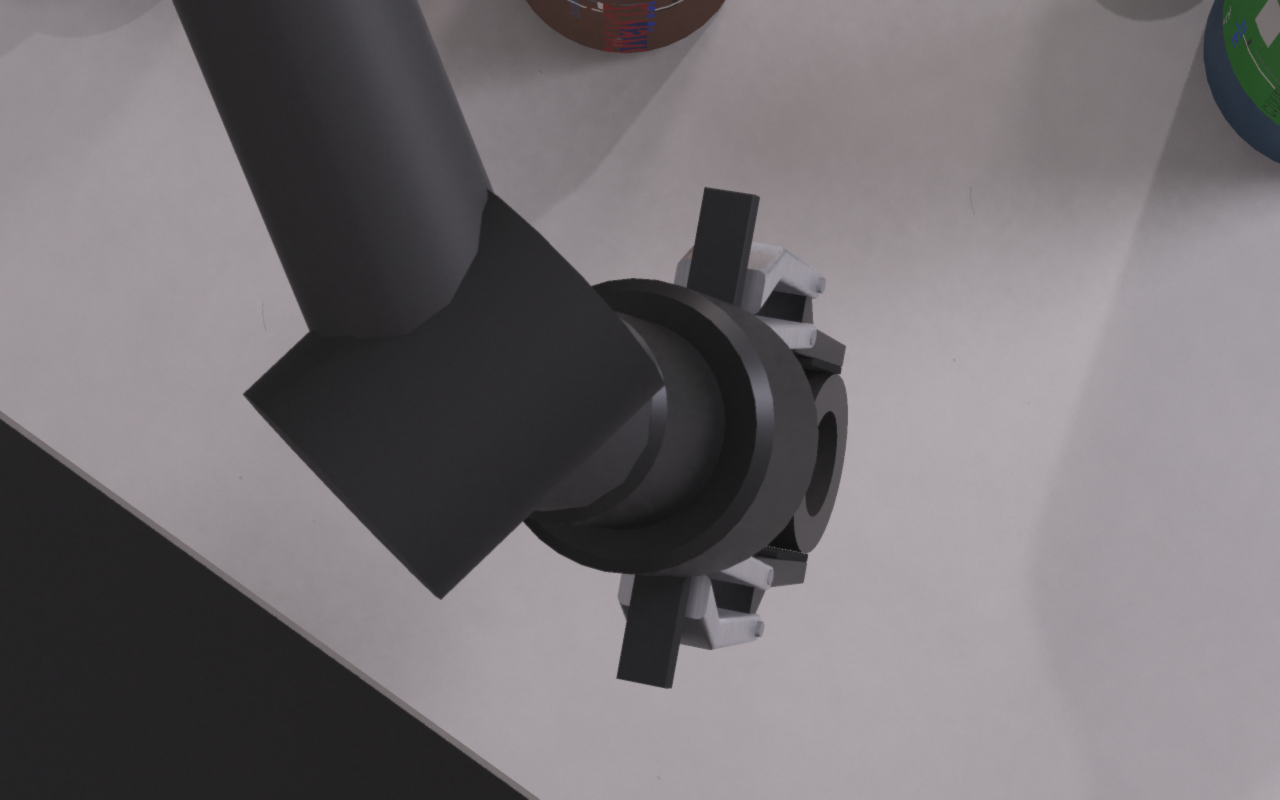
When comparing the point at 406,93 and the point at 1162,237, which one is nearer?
the point at 406,93

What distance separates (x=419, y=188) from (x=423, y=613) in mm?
483

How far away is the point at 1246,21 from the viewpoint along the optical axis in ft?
3.686

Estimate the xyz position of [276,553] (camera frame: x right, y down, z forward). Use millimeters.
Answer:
(-126, 53, 1174)

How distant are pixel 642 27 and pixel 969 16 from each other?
0.405ft

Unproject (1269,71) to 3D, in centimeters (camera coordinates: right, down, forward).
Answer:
(20.8, -10.9, 112.3)

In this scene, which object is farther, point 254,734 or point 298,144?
point 254,734

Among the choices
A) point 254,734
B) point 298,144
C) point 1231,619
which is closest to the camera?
point 298,144

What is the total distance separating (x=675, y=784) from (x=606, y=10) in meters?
0.265

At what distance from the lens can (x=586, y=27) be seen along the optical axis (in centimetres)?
117.0

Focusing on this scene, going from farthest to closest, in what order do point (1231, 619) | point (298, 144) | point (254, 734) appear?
point (254, 734), point (1231, 619), point (298, 144)

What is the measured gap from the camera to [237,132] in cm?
70.9

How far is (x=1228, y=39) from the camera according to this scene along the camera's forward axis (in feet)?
3.790

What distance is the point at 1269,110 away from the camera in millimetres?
1152

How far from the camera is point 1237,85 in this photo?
116.4 centimetres

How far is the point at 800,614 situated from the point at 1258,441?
0.561 feet

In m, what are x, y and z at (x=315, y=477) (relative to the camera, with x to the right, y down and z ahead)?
(-0.113, 0.027, 1.178)

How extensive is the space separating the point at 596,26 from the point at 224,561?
0.225m

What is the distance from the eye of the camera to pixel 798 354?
3.183 feet

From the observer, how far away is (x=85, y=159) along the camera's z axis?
47.06 inches

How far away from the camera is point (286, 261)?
0.719 metres

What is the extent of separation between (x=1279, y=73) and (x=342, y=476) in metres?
0.511

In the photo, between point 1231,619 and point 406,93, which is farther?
point 1231,619
